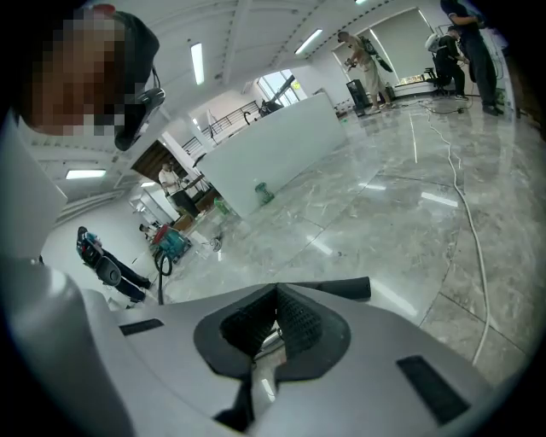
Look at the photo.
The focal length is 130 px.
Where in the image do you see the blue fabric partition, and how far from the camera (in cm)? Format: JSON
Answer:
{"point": null, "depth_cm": null}
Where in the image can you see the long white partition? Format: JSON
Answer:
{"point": [281, 137]}
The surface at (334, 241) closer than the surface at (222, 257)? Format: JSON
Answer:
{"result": true}
